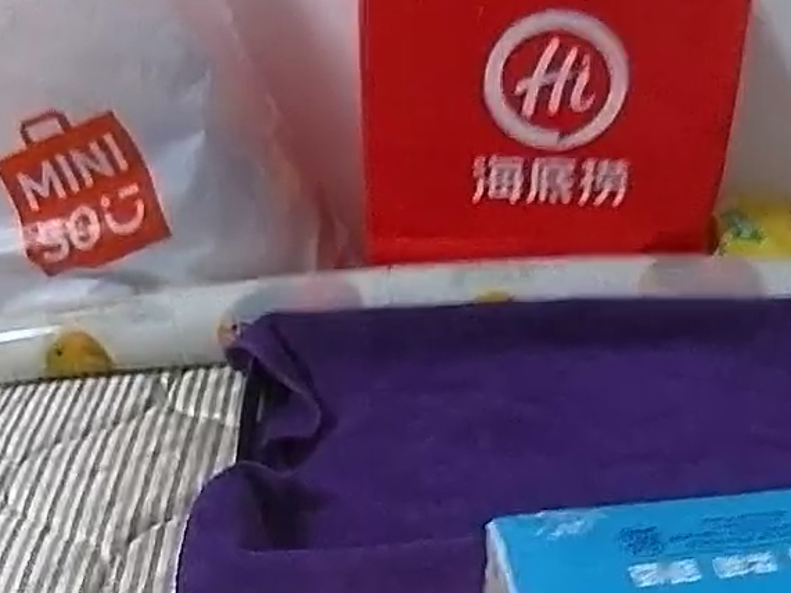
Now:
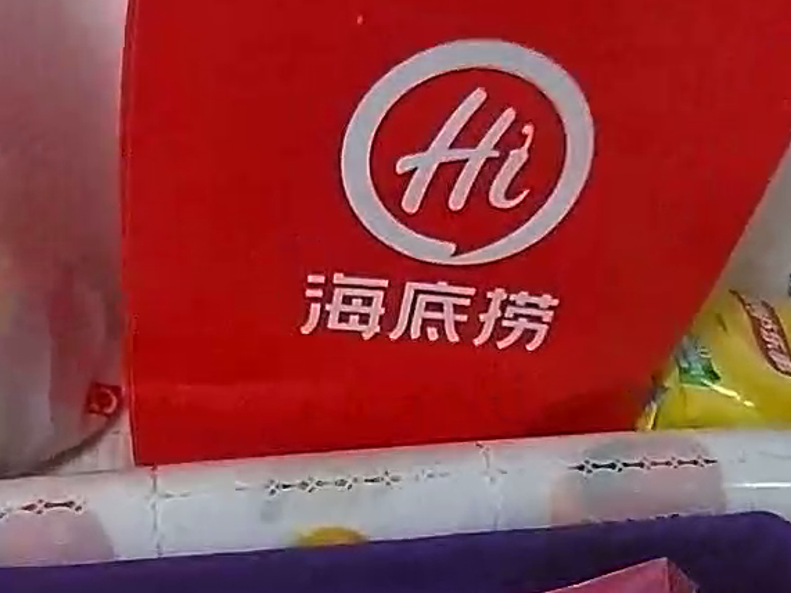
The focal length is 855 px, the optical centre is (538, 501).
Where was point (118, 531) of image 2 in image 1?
[365, 290]
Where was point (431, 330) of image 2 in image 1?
[553, 191]
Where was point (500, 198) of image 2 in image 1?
[578, 104]
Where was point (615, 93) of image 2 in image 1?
[634, 37]
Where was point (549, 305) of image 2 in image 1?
[622, 169]
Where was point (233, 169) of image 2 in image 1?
[426, 96]
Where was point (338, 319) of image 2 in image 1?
[495, 188]
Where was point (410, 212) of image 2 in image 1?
[528, 116]
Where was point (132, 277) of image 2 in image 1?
[370, 165]
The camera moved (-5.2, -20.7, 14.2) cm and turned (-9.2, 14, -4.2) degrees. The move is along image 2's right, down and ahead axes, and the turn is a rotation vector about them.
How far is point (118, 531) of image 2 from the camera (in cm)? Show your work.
Same point in image 1: (365, 290)
Lens distortion: too large to triangulate
Depth ~ 25.9 cm
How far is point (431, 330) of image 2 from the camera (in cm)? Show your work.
Same point in image 1: (553, 191)
Lens distortion: too large to triangulate
Depth ~ 31.5 cm
